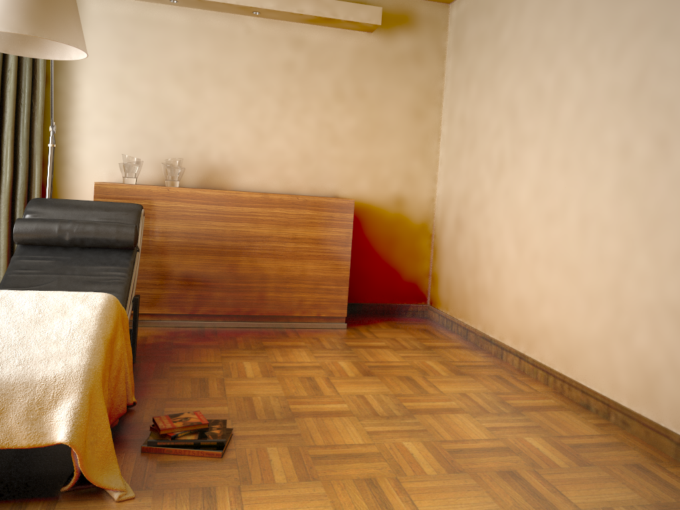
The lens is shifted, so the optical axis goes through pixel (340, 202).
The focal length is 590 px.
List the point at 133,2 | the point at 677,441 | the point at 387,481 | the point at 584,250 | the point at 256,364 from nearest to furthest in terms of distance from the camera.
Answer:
the point at 387,481
the point at 677,441
the point at 584,250
the point at 256,364
the point at 133,2

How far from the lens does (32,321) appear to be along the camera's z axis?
187cm

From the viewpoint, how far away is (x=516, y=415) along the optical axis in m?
2.62

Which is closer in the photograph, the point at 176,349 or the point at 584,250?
the point at 584,250

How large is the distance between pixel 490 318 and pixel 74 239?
2466 millimetres

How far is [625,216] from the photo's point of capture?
2.61 metres

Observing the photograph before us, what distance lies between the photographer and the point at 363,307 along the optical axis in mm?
4527

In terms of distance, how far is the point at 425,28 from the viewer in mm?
4578

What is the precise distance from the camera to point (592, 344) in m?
2.77

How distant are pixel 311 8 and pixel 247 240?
1686mm

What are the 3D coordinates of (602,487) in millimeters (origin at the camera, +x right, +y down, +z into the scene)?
(893, 969, 1995)

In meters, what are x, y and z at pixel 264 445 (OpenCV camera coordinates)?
(-0.27, 0.89, 2.14)

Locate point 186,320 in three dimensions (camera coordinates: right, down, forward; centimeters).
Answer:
(-100, 77, 381)

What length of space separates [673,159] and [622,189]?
30 cm

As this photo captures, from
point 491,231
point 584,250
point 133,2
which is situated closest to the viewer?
point 584,250

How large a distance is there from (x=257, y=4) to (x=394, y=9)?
43.6 inches

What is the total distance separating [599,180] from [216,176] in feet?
8.44

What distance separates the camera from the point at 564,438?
7.84 ft

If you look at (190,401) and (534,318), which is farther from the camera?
(534,318)

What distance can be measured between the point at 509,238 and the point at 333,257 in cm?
117

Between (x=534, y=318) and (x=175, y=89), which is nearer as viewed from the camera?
(x=534, y=318)

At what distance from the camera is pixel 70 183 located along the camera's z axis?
400 cm

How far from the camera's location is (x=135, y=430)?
219 centimetres
